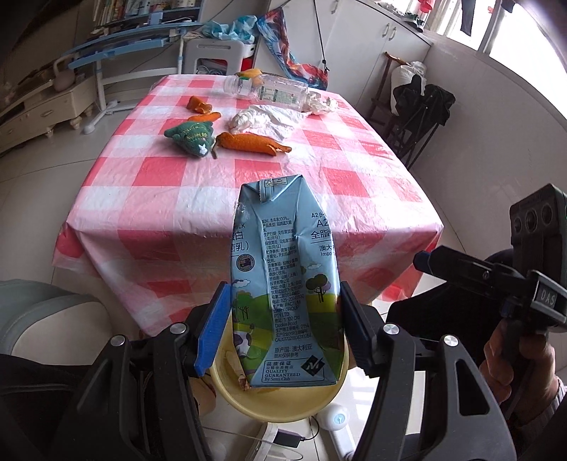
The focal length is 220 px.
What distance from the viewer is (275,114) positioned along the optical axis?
0.33m

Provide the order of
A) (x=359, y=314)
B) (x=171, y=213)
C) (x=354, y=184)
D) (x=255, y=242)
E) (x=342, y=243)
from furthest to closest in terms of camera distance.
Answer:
(x=354, y=184)
(x=342, y=243)
(x=171, y=213)
(x=255, y=242)
(x=359, y=314)

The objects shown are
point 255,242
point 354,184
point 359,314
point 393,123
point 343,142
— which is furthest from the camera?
point 393,123

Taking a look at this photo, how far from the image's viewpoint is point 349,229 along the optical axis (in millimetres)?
220

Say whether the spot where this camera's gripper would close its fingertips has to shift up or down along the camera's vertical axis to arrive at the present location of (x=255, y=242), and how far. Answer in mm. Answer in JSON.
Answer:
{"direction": "up", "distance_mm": 28}

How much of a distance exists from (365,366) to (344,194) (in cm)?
21.2

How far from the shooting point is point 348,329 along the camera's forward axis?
9.5cm

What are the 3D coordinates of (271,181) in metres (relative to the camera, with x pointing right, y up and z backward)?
(-0.007, 0.031, -0.137)

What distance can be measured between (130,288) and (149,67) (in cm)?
152.1

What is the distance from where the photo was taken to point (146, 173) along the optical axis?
199 mm

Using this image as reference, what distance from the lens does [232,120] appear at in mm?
292

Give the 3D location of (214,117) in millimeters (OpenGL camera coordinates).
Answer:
(-101, 170, -287)

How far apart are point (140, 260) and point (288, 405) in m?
0.33

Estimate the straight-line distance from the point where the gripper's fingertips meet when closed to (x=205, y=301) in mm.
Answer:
252

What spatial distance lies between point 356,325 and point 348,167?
25.6 cm

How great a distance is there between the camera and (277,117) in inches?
12.81

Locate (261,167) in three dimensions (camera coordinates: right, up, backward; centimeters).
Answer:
(-2.4, 7.4, -24.8)

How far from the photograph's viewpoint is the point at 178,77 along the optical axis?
0.39 m

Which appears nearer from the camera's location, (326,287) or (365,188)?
(326,287)

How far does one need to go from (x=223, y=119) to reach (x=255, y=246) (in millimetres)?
267

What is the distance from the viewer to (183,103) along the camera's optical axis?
317 millimetres

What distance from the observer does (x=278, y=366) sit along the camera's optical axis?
3.72 inches

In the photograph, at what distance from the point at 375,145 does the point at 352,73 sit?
3.945ft

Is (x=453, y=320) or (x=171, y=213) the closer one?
(x=171, y=213)

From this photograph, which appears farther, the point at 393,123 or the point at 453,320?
the point at 393,123

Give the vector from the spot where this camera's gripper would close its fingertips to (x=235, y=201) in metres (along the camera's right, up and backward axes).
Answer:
(-0.045, 0.063, -0.075)

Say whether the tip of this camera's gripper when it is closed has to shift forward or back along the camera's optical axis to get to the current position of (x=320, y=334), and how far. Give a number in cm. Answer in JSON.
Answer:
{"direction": "back", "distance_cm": 3.2}
